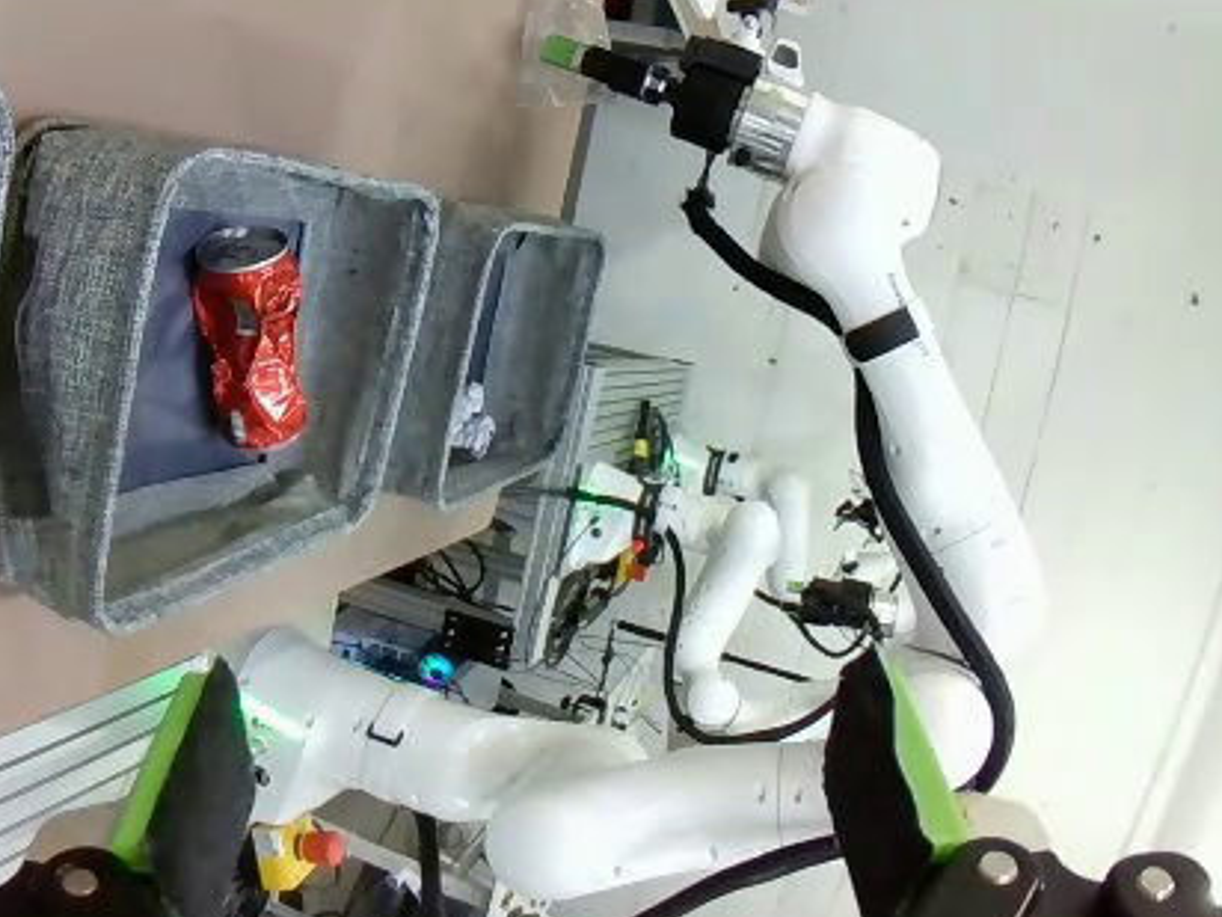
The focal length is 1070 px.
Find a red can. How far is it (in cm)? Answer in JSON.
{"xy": [247, 280], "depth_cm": 55.0}
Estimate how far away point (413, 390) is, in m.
0.771
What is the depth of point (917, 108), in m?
3.359
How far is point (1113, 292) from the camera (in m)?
3.156
